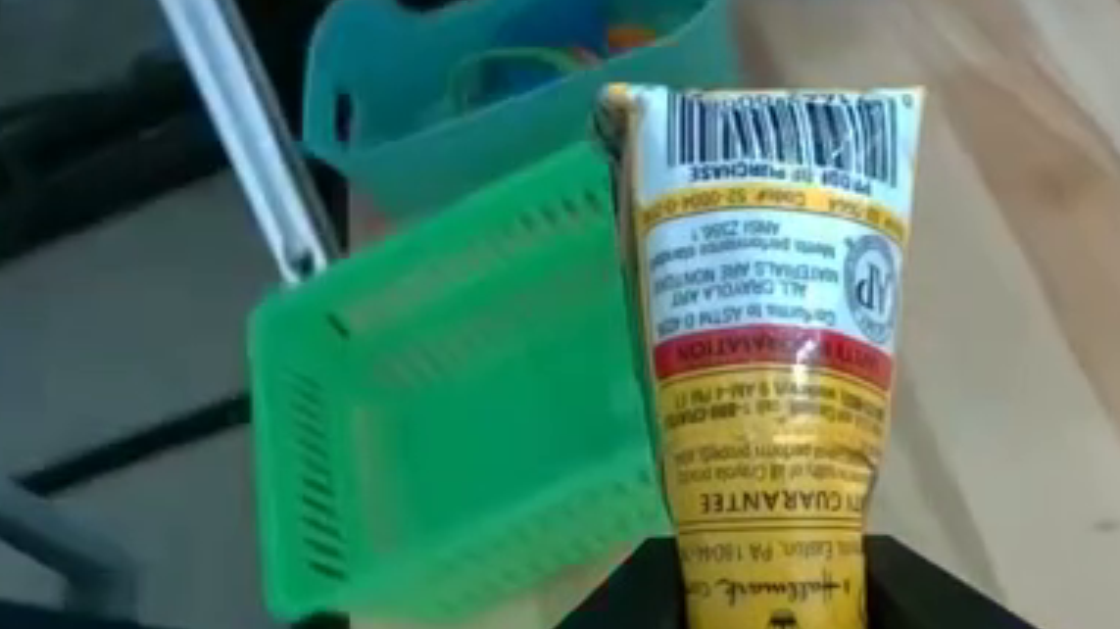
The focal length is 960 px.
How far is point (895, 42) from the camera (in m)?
0.350
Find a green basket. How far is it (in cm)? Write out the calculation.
Position in the image: (457, 468)
Endpoints: (411, 227), (475, 609)
Apparent size = √((475 − 411)² + (609 − 227)²) = 387 px
Real size ≈ 11.8 cm
Distance = focal length × real size / apparent size = 960 × 11.8 / 387 = 29.3 cm
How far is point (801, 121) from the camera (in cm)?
9.8
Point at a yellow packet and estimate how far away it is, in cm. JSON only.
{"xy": [765, 171], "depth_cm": 9.6}
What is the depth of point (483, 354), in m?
0.328
